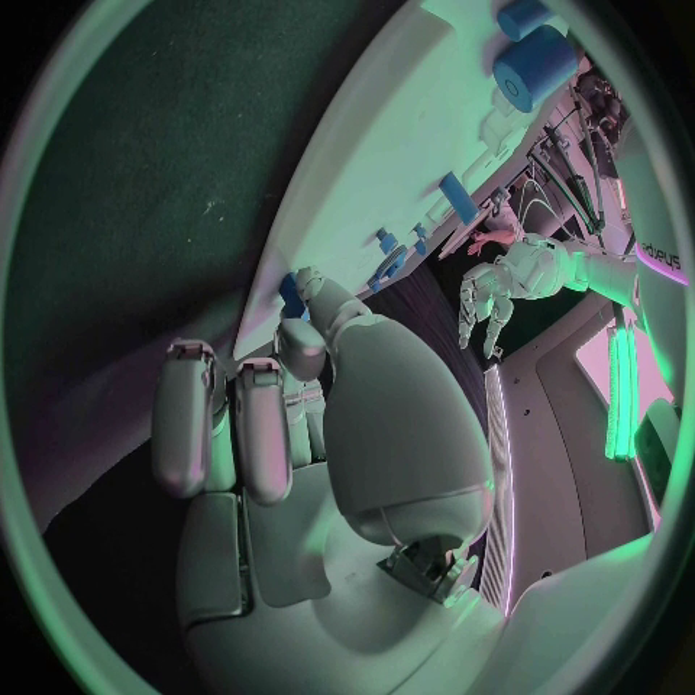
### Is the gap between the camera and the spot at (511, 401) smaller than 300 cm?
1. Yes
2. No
1

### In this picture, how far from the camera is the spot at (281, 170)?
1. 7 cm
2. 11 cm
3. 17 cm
1

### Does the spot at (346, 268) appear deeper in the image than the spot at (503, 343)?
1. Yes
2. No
2

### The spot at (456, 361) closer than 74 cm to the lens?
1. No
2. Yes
1

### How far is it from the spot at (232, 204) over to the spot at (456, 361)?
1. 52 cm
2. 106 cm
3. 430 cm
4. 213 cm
4

